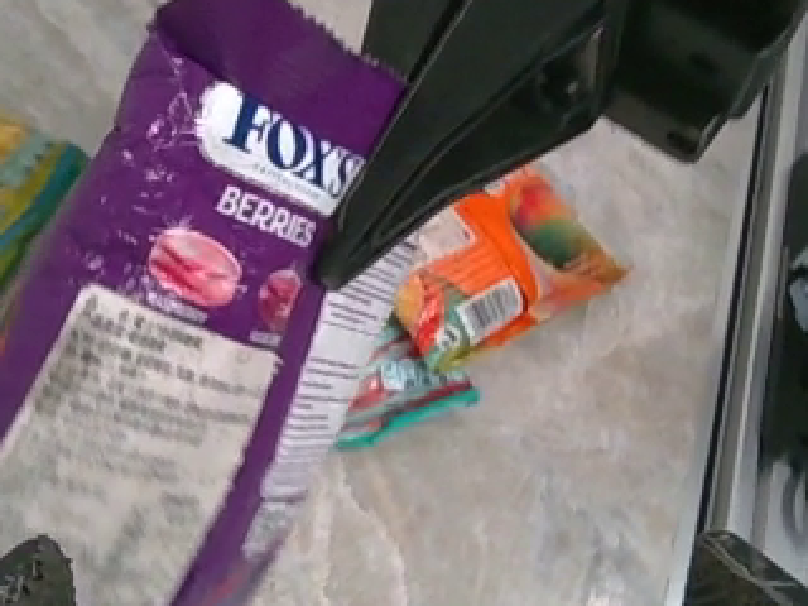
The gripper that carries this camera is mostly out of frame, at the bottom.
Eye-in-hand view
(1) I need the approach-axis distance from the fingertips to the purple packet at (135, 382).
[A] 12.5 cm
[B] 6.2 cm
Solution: [B]
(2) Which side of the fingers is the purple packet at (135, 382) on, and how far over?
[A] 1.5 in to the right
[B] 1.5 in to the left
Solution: [B]
